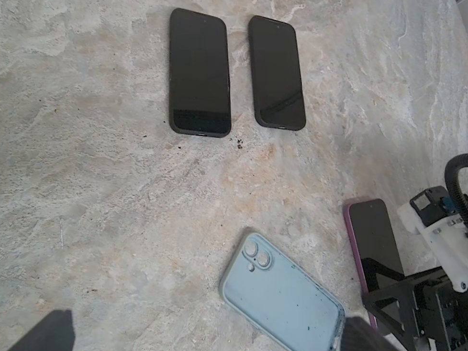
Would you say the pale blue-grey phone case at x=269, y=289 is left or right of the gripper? right
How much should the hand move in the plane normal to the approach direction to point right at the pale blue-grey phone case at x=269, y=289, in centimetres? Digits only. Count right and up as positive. 7.0, -19.9
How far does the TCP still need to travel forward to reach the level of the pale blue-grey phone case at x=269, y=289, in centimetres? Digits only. 18.0
